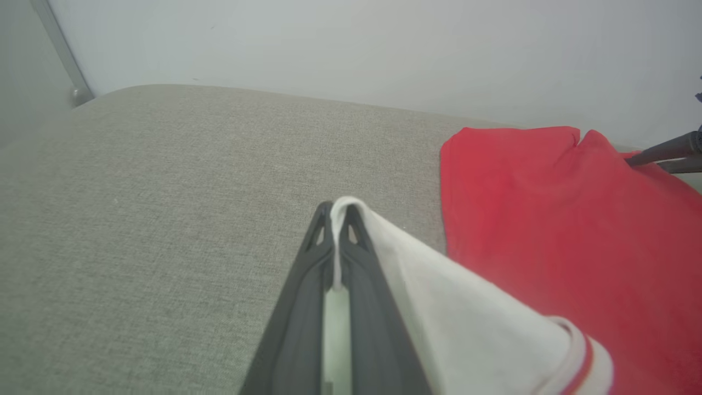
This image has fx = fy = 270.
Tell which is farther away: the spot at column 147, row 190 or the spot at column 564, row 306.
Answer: spot at column 147, row 190
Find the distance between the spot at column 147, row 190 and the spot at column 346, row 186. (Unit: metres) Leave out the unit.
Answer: 0.160
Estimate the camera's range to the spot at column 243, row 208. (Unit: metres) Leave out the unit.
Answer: 0.204
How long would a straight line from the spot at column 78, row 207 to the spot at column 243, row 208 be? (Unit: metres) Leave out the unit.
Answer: 0.123
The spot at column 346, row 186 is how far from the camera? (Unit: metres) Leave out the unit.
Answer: 0.233
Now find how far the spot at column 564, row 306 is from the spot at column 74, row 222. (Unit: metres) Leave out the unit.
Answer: 0.337
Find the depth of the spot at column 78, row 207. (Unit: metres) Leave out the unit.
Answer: 0.191
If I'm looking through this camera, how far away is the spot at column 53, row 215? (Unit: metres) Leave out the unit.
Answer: 0.184
